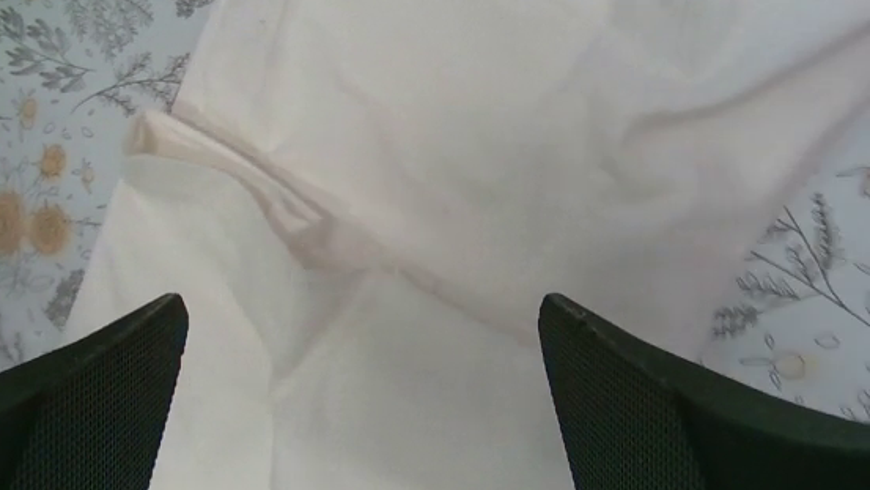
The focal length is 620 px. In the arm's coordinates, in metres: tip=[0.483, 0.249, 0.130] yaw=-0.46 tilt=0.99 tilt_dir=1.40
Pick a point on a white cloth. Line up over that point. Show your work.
White cloth: at (567, 76)
Spot straight below the gripper: (476, 287)
Gap right in the picture ~ 0.037 m
Gap up in the picture ~ 0.082 m
Picture right, in the arm's axes = (cos(yaw), sin(yaw)) = (cos(-0.46), sin(-0.46)) = (0.896, -0.444)
Picture up, in the arm's axes = (-sin(yaw), cos(yaw)) = (0.444, 0.896)
Move = gap right * picture right + gap up * picture up = 0.037 * (0.896, -0.444) + 0.082 * (0.444, 0.896) = (0.070, 0.057) m
New position = tip + move = (0.483, 0.249) + (0.070, 0.057) = (0.553, 0.306) m
Distance to move = sqrt(0.070**2 + 0.057**2) = 0.090 m
Lined up before the move (within 0.02 m)? 0.090 >= 0.02, so no
